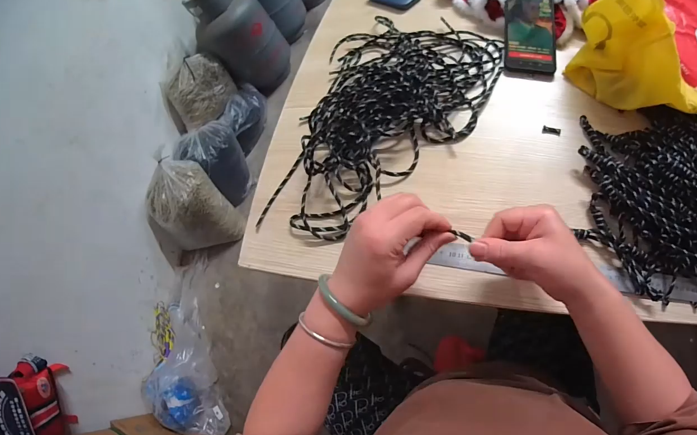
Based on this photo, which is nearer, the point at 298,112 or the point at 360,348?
the point at 298,112

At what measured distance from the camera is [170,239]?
4.331ft

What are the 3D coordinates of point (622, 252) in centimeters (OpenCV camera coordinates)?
(30.1, 3.3, 29.2)

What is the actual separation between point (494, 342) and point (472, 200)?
0.303m

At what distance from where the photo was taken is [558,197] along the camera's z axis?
0.361 meters

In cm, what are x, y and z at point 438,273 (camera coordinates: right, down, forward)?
(10.5, 6.5, 38.9)

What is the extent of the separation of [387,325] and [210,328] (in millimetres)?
804

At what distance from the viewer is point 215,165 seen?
1.302 meters

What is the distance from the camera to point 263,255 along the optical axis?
0.474 meters

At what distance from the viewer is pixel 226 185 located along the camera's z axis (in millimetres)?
1337

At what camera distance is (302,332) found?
327 mm

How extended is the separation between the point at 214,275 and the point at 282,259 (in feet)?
3.522

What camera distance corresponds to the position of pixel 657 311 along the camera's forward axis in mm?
268

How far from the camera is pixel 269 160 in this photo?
517mm

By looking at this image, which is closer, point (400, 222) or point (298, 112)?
point (400, 222)

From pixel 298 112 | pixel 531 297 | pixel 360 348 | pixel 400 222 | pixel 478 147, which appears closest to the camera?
pixel 400 222

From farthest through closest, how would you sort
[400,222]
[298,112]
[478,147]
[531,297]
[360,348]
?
[360,348] → [298,112] → [478,147] → [531,297] → [400,222]

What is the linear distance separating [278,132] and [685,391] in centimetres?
63.2

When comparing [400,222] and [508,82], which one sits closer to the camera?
[400,222]

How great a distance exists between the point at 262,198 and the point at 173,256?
1092mm

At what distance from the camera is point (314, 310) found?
32.8cm

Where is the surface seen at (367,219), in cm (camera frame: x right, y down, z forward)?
(1.7, 0.2, 30.3)

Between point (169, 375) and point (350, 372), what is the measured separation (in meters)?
0.938
